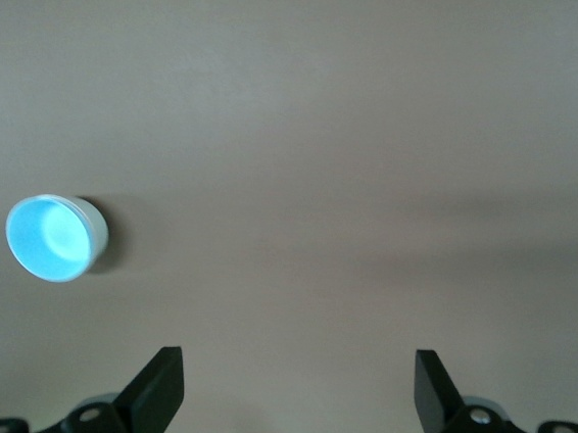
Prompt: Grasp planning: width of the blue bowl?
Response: approx. 12.6 cm

